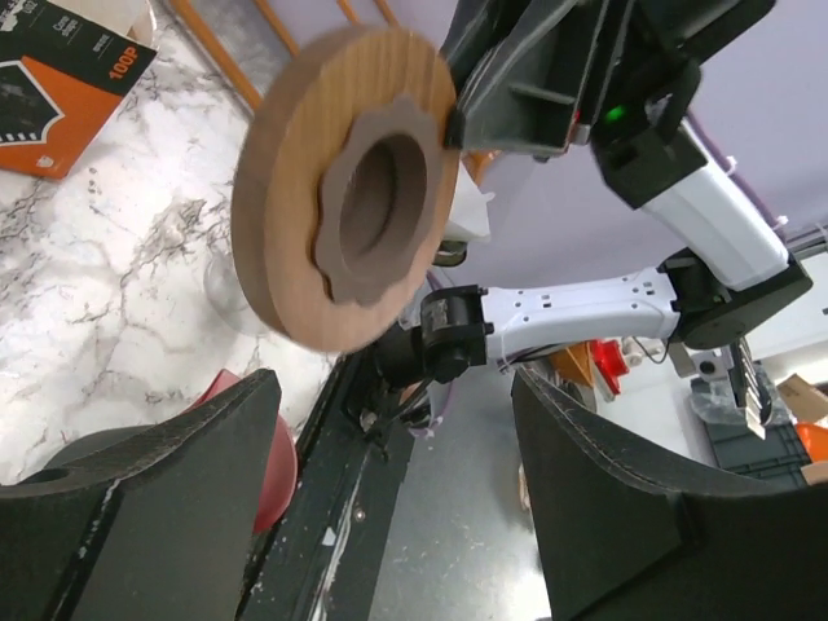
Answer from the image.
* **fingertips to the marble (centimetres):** 30
